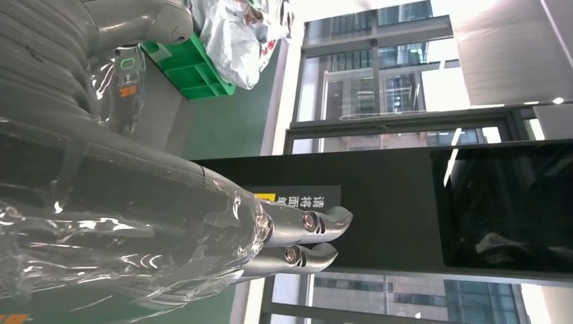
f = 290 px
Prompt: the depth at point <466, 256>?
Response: 27 centimeters.

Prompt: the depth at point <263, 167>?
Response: 38 centimeters.

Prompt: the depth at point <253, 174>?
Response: 38 centimeters.

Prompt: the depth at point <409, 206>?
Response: 30 centimeters.

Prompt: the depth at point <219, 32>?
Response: 44 centimeters.

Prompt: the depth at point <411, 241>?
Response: 29 centimeters.

